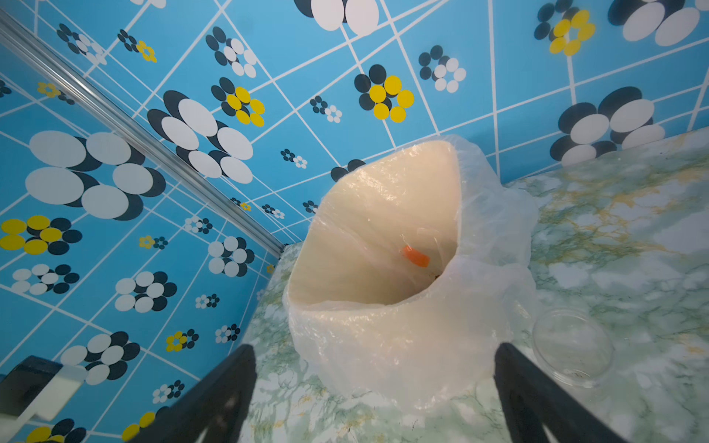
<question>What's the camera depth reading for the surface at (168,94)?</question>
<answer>approximately 567 mm</answer>
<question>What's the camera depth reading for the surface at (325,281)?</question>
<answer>approximately 326 mm</answer>
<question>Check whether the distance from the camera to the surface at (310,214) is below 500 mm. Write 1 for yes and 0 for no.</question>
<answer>0</answer>
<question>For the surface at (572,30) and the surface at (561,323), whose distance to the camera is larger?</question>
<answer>the surface at (572,30)</answer>
